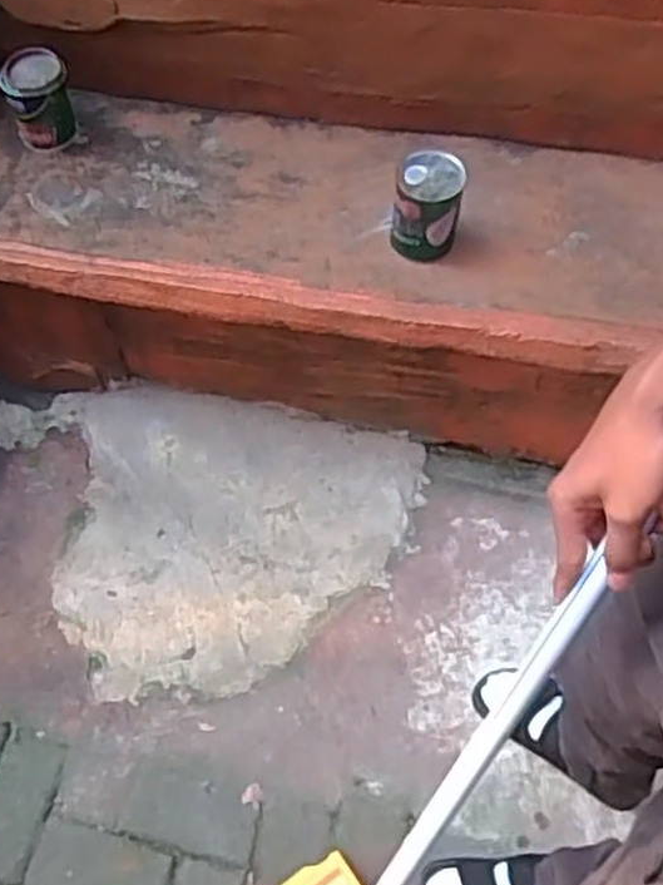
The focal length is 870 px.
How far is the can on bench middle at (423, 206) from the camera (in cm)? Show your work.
Edge pixels: (438, 150), (414, 261)
Physical size ~ 17.4 cm
Size in pixels = sqrt((438 - 414)**2 + (261 - 150)**2) = 114 px
Distance = focal length * physical size / size in pixels = 870 * 17.4 / 114 = 132.8 cm
